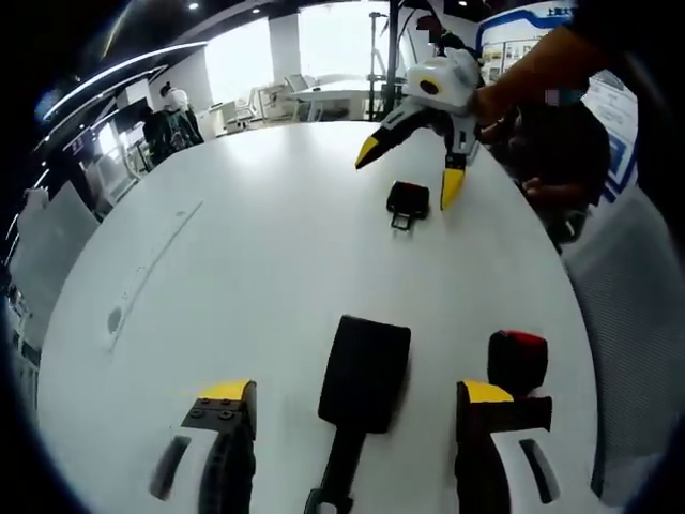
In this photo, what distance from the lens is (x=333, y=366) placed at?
137mm

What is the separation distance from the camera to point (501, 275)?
0.699 ft

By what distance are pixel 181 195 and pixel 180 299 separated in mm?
276

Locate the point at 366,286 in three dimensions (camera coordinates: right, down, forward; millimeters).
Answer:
(14, 14, 209)

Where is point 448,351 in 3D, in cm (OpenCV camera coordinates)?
(8.2, 6.7, 16.8)

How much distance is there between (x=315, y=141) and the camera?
447 millimetres

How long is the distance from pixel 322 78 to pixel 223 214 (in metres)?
4.180

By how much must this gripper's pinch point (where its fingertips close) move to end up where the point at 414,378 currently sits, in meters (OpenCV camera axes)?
(0.046, 0.024, 0.041)

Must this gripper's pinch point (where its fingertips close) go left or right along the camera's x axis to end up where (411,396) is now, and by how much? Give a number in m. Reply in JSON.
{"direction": "right", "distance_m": 0.042}

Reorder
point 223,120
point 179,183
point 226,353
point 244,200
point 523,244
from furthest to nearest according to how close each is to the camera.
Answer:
1. point 223,120
2. point 179,183
3. point 244,200
4. point 523,244
5. point 226,353

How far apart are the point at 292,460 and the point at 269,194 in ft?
1.077

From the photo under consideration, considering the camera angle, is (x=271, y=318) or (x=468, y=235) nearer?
(x=271, y=318)

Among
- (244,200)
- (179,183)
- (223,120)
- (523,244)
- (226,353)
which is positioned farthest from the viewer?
(223,120)

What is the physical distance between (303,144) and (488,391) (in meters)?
0.527

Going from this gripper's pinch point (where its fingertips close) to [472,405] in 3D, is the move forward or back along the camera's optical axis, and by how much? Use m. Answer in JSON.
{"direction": "back", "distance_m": 0.043}

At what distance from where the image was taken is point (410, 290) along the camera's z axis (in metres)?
0.205

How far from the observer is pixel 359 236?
0.820ft

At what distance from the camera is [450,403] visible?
0.464 ft

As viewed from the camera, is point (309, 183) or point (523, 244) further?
point (309, 183)

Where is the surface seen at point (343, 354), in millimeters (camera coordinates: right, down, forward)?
(-5, 55, 141)

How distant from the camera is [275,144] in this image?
1.497ft

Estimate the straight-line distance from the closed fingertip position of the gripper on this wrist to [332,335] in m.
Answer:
0.068

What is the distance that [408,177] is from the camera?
33.5cm

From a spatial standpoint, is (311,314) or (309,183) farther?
(309,183)

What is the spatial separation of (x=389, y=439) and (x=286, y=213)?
27.1cm

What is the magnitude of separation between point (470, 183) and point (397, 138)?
17.1 cm

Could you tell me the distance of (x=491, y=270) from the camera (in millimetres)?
218
